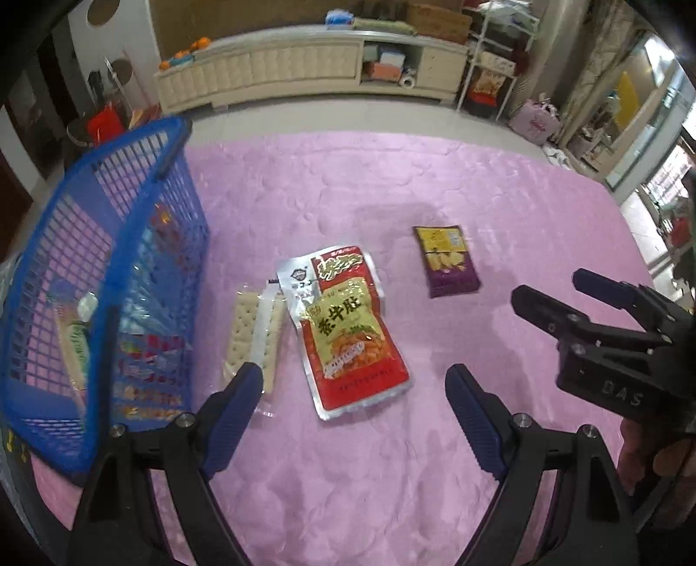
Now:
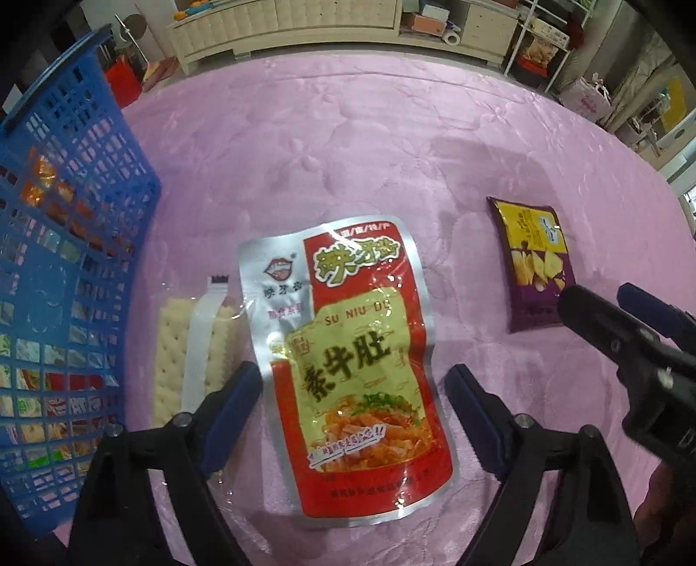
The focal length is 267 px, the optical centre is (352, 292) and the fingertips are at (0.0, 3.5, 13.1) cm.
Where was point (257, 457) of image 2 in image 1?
[292, 381]
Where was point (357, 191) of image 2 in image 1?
[337, 231]
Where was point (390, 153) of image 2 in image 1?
[354, 206]
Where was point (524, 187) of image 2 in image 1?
[441, 215]
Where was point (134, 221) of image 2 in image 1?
[196, 250]
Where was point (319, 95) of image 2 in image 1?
[307, 168]
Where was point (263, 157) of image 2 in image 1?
[280, 213]
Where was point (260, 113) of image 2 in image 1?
[272, 182]
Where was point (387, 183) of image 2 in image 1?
[354, 225]
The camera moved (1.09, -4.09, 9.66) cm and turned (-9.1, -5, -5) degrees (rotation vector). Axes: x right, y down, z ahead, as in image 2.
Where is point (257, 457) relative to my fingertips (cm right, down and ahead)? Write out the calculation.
Same point in image 1: (292, 381)
Lens distortion: too large to triangulate
Estimated depth: about 9.1 cm
Right of the camera: about -3.9 cm
Down from the camera: about 6.8 cm
Offset = (right, down, depth) - fingertips = (-3.9, 6.8, 9.1) - (0.0, 3.5, 13.1) = (-3.9, 3.3, -4.0) cm
If I closed now, would that point be between the fingertips? no
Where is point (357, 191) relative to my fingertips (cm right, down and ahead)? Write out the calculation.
Same point in image 1: (337, 231)
Lens distortion: small
Corrected for the turn = (337, 231) rotated by (9.1, 5, 5) degrees = (368, 184)
Parallax in x = 368 - 357 = 11 px
Pixels from centre = 368 - 352 = 16 px
Depth = (focal length * move right - pixels from centre * move ahead) / parallax = (267 * 1.09 - 16 * 9.66) / 11 = (291.03 - 154.56) / 11 = 136.47 / 11 = 12.4 cm
Right of the camera: about 0.3 cm
Down from the camera: about -4.9 cm
Offset = (right, down, depth) - fingertips = (0.3, -4.9, 12.4) - (0.0, 3.5, 13.1) = (0.3, -8.4, -0.7) cm
If I closed now, would that point be between the fingertips? no
